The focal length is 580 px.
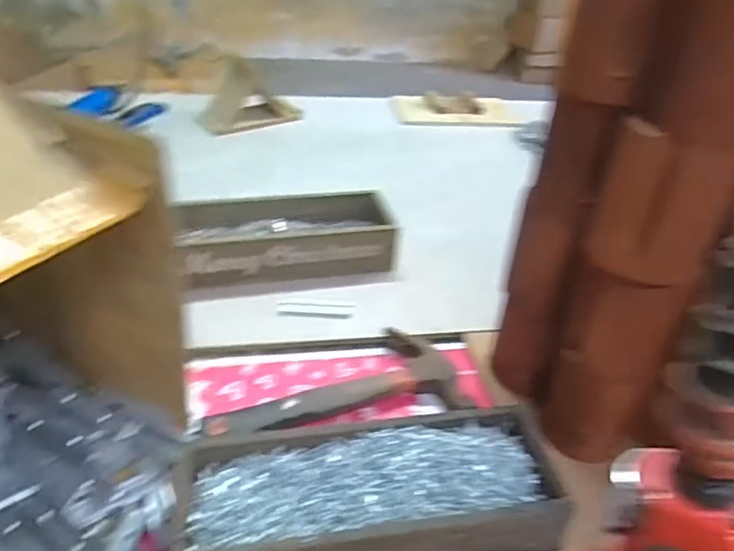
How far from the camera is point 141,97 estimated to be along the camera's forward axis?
1.10 m

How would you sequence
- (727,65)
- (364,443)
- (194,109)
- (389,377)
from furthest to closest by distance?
(194,109) → (389,377) → (364,443) → (727,65)

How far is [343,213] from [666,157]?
1.403 ft

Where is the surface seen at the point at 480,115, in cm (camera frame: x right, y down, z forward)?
(24.3, -34.2, 122.7)

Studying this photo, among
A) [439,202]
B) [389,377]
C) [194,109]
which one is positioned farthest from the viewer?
[194,109]

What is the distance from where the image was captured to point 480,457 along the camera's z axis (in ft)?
1.49

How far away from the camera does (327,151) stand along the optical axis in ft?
3.40

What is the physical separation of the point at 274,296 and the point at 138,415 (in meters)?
0.22

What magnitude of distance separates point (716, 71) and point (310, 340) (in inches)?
17.39

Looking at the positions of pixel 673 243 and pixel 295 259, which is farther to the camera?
pixel 295 259

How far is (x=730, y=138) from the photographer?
0.37m

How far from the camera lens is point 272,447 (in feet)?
1.48

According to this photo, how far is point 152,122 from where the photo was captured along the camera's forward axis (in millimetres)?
1031

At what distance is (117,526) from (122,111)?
85.6cm

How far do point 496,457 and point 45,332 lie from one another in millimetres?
417

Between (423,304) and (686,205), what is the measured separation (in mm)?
333

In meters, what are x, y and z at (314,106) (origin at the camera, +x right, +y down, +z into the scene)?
(-0.108, -0.347, 1.178)

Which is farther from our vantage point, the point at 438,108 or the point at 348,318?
the point at 438,108

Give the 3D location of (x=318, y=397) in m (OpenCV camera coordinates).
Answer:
(-0.044, 0.112, 0.528)

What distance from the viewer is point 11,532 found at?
412mm

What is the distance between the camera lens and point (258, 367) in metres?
0.59

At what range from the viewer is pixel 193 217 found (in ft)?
2.33

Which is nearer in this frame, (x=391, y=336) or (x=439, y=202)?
(x=391, y=336)
